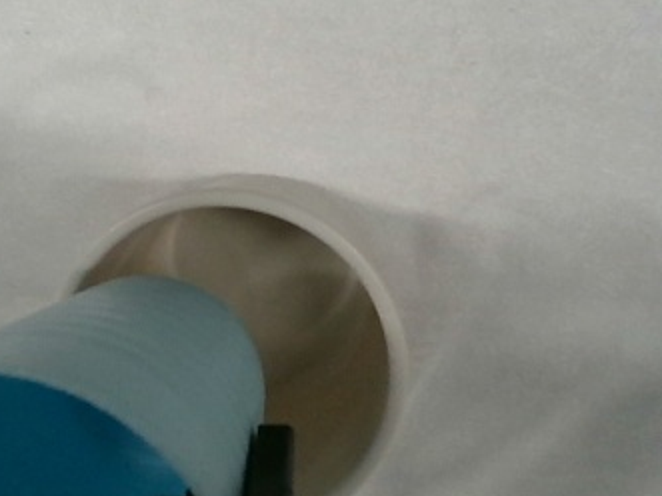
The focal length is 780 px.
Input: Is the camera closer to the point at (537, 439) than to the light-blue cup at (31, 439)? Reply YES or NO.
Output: NO
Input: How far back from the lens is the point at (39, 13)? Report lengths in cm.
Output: around 26.8 centimetres
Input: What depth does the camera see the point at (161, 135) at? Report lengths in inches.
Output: around 10.8 inches
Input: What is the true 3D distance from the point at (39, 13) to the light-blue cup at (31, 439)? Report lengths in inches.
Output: around 6.0 inches
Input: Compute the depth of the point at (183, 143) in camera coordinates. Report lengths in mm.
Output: around 276 millimetres
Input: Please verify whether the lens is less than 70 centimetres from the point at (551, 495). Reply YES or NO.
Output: YES
